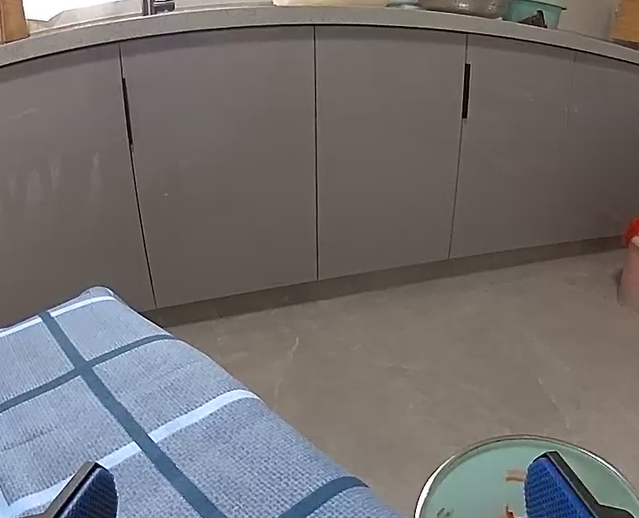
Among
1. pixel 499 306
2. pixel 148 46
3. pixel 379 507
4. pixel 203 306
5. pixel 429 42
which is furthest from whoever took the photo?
pixel 499 306

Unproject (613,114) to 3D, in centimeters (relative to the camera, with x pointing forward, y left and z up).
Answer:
(141.5, -96.4, 50.8)

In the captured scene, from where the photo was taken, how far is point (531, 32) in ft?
3.913

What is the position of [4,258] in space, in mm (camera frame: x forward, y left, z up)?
(1016, 737, 23)

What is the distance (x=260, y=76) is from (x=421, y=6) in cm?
51.6

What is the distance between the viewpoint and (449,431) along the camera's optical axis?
950mm

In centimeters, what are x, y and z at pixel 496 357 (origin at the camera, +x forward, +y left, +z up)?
(116.3, -43.5, -23.4)

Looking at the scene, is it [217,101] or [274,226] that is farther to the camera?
[274,226]

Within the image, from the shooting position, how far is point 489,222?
56.48 inches

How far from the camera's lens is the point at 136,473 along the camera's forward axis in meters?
0.268

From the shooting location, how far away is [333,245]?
51.28 inches

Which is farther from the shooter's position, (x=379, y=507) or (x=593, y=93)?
(x=593, y=93)

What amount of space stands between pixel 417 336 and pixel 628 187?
1.054 m

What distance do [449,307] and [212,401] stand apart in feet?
3.683

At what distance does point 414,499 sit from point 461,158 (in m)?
0.889

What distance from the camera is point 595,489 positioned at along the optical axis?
0.379 m

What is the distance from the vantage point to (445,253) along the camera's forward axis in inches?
56.36

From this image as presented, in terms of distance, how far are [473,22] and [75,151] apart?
99.4 centimetres

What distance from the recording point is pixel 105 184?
40.97 inches

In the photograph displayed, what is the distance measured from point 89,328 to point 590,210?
1634 millimetres

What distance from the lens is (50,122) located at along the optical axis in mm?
942

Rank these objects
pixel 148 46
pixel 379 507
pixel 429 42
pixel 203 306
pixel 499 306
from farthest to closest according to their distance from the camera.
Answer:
pixel 499 306 > pixel 203 306 > pixel 429 42 > pixel 148 46 > pixel 379 507

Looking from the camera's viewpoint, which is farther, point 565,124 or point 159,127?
point 565,124
